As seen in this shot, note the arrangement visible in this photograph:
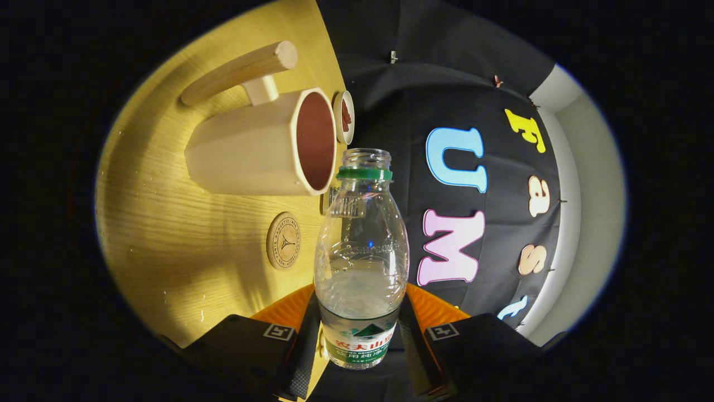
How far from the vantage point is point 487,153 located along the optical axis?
0.67m

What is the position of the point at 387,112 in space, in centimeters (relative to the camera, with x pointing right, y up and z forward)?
(11.5, 49.6, 71.9)

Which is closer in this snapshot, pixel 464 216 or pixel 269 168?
pixel 269 168

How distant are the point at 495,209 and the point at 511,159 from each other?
0.32m

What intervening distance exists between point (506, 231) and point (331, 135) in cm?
89.9

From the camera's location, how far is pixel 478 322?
61 millimetres

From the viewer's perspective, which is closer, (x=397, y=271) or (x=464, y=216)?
(x=397, y=271)

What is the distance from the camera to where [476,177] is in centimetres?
66.3

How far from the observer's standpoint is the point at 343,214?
98 mm

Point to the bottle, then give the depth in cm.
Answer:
(361, 257), 9.3 cm

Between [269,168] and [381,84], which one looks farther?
[381,84]

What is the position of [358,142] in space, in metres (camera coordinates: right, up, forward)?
(-0.015, 0.314, 0.723)

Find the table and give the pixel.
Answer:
(167,240)

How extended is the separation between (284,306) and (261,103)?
131 mm

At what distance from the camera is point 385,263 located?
3.69 inches

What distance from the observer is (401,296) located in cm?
10.1

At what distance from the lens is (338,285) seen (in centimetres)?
9.4

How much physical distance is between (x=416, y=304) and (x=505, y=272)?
0.93 metres

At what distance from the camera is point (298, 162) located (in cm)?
6.2
